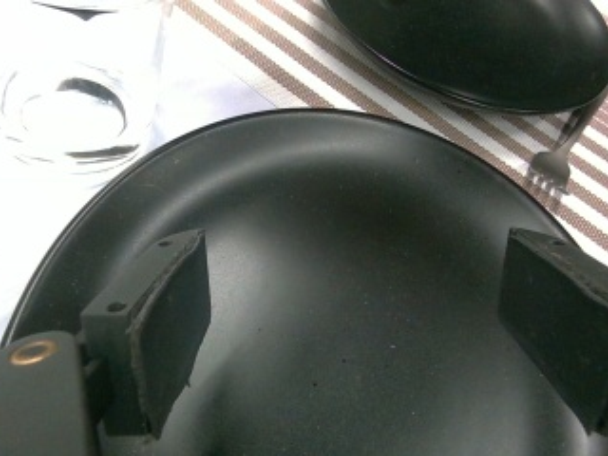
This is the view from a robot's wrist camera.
I'd like the distance from the camera to the surface at (76, 230). (Unit: centimetres) No need to be exact. 14 cm.
Taking 9 cm as the threshold, is the large black plate at pixel (339, 190) beyond it from the camera? Answer yes or no. Yes.
Find the depth of the fork at pixel (555, 162). (Unit: centimetres) No need to be exact. 24 cm.
Let me know the depth of the surface at (563, 137). (Unit: centimetres) No need to be exact. 26 cm.
I want to know how far the surface at (468, 386) is from the camera. (Unit: centimetres) No need to be exact. 15 cm.
I'd like to know which is nearer the camera: the surface at (548, 386) or the surface at (156, 97). The surface at (548, 386).
Camera-to-surface at (548, 158) range (centimetres)? No need to be exact. 24 cm.
